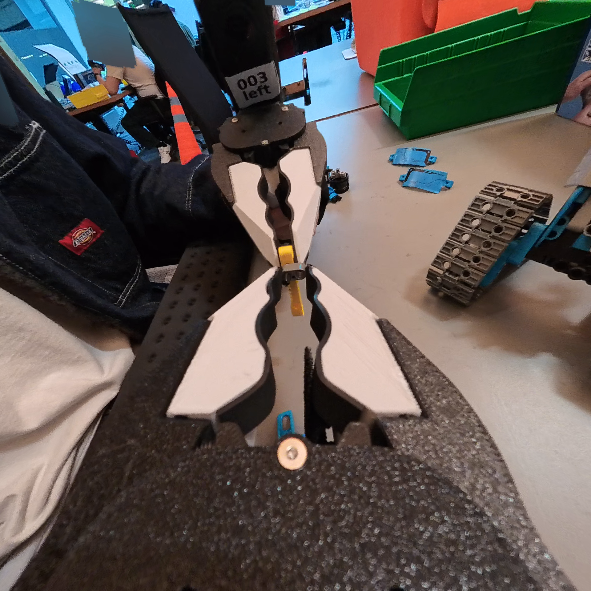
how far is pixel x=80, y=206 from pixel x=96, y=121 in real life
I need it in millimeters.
3718

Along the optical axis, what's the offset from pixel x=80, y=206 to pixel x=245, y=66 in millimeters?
-104

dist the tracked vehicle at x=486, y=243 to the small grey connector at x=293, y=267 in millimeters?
152

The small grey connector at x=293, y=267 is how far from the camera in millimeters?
149

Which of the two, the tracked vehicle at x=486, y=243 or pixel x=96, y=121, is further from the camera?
pixel x=96, y=121

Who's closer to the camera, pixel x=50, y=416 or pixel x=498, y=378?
pixel x=498, y=378

